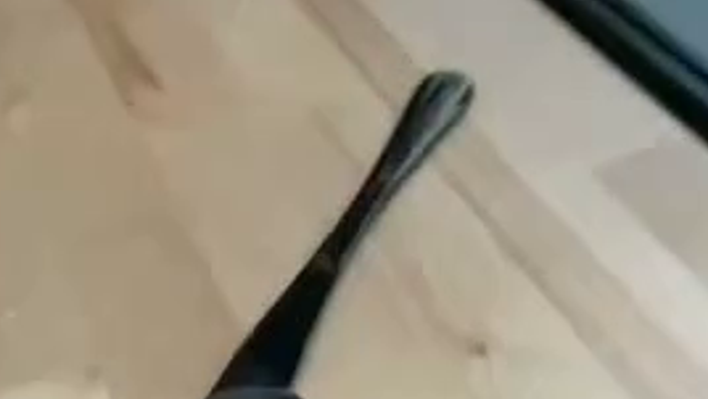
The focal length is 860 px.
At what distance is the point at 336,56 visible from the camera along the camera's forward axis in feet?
1.261

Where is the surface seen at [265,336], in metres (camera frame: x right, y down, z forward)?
(-0.029, 0.044, 0.273)

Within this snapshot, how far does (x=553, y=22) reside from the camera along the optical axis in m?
0.404

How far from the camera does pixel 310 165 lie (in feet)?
1.096

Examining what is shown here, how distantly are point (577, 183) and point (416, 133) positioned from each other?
6.1 centimetres

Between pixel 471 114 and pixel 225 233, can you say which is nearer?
pixel 225 233

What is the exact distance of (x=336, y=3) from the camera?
0.413 meters

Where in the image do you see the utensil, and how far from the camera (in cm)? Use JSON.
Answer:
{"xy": [363, 220], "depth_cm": 31.2}

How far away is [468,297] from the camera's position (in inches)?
11.46

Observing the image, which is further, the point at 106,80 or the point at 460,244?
the point at 106,80

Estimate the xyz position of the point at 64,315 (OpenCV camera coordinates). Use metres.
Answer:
(-0.098, 0.039, 0.277)

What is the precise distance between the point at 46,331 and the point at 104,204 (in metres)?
0.061

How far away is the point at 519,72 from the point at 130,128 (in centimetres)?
16.1

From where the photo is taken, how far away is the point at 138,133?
0.344 m

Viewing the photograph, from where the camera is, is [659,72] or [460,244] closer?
[460,244]

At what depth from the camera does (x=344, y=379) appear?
0.870 ft

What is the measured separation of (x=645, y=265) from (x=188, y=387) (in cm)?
15.6

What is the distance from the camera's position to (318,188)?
32.5cm
